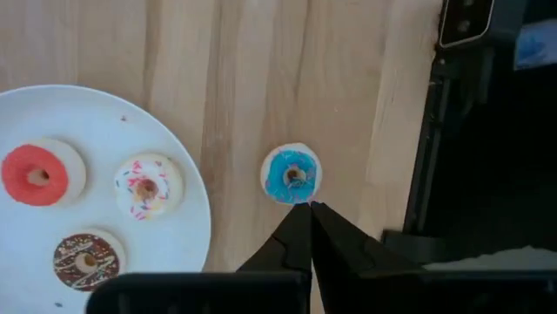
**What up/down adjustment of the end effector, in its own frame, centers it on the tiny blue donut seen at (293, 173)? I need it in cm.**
Down by 2.9 centimetres

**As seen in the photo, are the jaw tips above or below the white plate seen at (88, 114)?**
Below

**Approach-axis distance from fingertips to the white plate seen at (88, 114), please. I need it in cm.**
10.4 centimetres

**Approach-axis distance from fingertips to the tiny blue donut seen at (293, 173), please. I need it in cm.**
10.7 centimetres

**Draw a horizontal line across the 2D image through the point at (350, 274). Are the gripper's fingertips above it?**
Yes

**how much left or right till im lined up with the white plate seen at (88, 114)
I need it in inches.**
Left by 5.9 inches

